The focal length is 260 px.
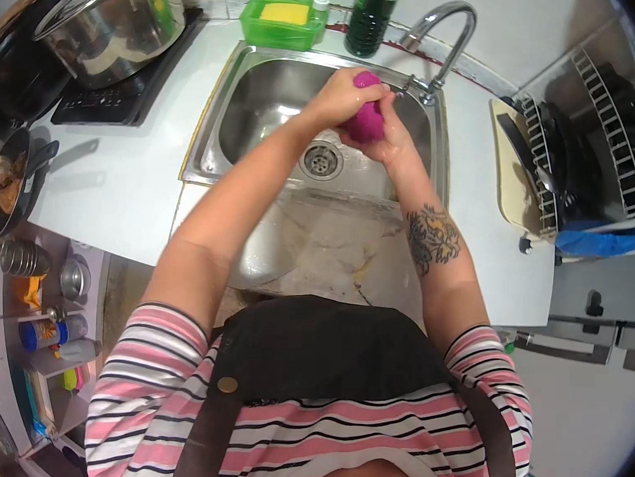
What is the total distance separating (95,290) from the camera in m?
0.987

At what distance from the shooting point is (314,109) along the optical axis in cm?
27.5

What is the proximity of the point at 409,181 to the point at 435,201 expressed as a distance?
45 mm

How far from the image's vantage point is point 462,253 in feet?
0.976

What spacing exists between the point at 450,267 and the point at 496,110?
0.480 metres

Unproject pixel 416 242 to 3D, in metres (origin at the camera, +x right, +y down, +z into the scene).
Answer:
(0.134, 0.005, 0.331)

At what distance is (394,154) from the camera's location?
1.143 feet

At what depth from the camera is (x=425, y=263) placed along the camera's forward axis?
320mm

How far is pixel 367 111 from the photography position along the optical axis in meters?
0.298

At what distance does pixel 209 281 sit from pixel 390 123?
302 mm

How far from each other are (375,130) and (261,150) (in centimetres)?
16.1

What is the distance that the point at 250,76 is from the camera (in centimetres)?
42.3

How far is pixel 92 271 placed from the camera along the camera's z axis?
39.89 inches

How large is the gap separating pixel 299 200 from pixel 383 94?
0.655 feet

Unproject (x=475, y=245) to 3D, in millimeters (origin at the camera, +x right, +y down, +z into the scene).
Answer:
(316, 14, 444)

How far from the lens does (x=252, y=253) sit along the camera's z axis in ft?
1.222

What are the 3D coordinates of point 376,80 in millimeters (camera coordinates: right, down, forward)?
(77, -197, 275)

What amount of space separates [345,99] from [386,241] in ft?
0.747
